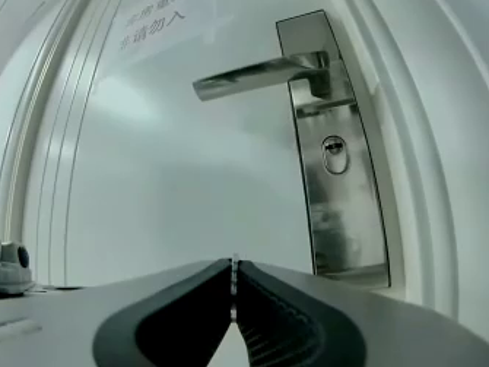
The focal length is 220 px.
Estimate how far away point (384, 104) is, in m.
0.178
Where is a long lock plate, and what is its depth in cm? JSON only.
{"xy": [333, 157], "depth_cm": 19.8}
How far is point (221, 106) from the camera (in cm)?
27.8
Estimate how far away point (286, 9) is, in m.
0.283
